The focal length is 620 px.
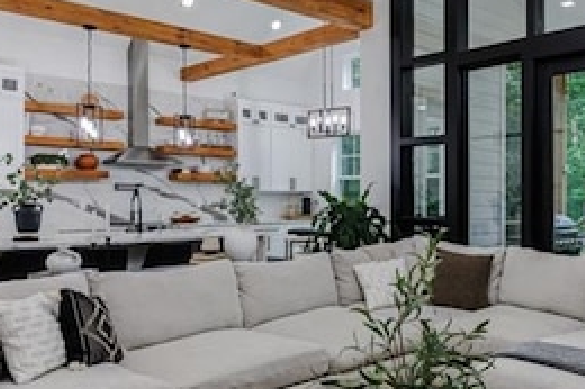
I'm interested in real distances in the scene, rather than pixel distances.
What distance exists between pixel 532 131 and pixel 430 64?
1.28 metres

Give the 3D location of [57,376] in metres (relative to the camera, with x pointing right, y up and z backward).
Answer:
(-0.99, -0.79, -2.90)

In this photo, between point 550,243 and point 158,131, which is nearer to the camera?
point 550,243

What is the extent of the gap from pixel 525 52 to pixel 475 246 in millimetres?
1678

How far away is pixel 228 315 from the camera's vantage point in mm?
3830

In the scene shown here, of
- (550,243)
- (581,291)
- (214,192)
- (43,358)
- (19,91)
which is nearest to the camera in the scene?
(43,358)

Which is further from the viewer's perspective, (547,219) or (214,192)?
(214,192)

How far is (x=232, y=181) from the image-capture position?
9.40 metres

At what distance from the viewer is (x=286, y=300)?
411cm

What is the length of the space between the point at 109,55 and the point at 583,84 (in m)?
6.27

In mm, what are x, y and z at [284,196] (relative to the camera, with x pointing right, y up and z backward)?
(-44, -41, -10160)

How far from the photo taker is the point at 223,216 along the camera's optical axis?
943 centimetres

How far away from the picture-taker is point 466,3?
5280 millimetres

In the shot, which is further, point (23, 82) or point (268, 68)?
point (268, 68)

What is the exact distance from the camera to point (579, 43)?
4.30 metres

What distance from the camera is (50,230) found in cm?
822

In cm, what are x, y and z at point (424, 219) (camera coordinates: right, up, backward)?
(126, -23, -565)

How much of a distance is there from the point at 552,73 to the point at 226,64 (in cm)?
508

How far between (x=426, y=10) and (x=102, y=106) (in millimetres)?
4568

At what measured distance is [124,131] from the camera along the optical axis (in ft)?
28.4

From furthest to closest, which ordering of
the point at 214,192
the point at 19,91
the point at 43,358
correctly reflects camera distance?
the point at 214,192 > the point at 19,91 > the point at 43,358

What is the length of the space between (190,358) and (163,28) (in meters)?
5.50

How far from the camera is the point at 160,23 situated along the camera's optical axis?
772cm
